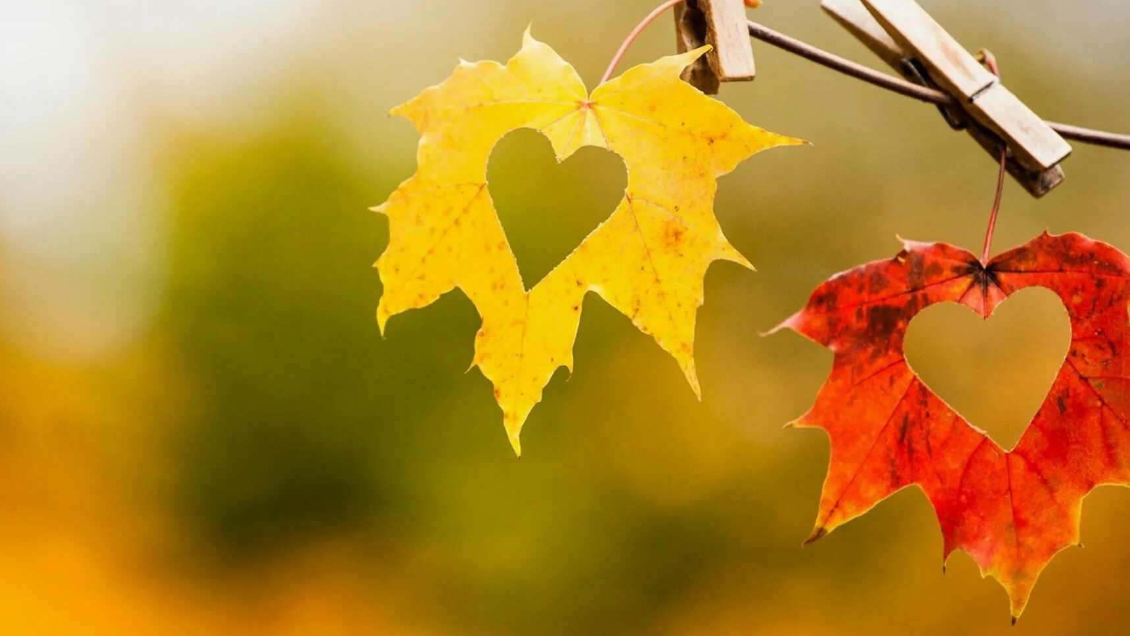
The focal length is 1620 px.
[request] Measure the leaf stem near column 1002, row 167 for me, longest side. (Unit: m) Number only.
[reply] 0.049
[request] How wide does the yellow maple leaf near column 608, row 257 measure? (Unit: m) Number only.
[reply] 0.097
